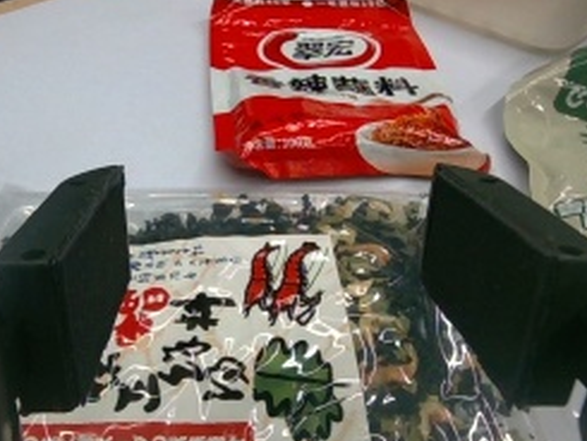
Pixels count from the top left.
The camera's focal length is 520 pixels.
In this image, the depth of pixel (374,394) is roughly 167 mm.
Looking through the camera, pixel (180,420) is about 158 mm away.
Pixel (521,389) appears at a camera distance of 85 mm.
